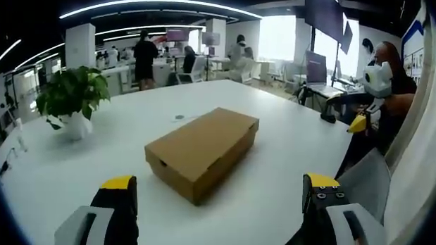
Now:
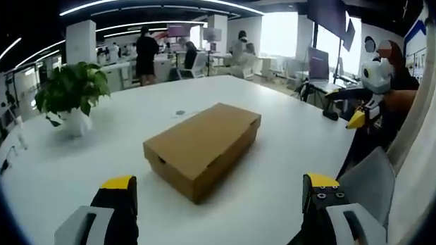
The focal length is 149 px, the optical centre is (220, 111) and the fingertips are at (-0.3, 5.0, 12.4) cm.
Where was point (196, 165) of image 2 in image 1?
[196, 168]
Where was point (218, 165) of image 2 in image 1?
[218, 167]
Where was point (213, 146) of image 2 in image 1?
[212, 149]
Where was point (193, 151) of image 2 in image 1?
[193, 155]
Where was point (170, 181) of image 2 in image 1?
[170, 184]
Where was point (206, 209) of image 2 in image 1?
[205, 210]
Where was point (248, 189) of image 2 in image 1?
[247, 191]
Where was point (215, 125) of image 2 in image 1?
[214, 129]
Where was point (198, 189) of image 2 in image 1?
[198, 191]
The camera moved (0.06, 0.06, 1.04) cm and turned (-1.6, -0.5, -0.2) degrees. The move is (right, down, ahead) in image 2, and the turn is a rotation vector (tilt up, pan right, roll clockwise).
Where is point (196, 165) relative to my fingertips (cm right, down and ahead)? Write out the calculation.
Match in image 1: (196, 168)
Lens distortion: small
Without the rotation = (196, 168) rotated by (1.6, 0.5, 0.2) degrees = (197, 163)
Shift in y = 163 - 165 = -2 px, too small to triangulate
Depth: about 24.8 cm
Right of the camera: about -4.2 cm
Down from the camera: about 9.5 cm
Offset = (right, down, depth) - fingertips = (-4.2, 9.5, 24.8) - (-0.3, 5.0, 12.4) = (-3.9, 4.5, 12.4) cm
Between the fingers? no
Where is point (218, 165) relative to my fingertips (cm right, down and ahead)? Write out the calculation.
Match in image 1: (218, 167)
Lens distortion: small
Without the rotation = (218, 167) rotated by (1.6, 0.5, 0.2) degrees = (219, 162)
Shift in y = 162 - 165 = -3 px, too small to triangulate
Depth: about 28.6 cm
Right of the camera: about -0.3 cm
Down from the camera: about 10.8 cm
Offset = (right, down, depth) - fingertips = (-0.3, 10.8, 28.6) - (-0.3, 5.0, 12.4) = (0.0, 5.8, 16.2) cm
Between the fingers? no
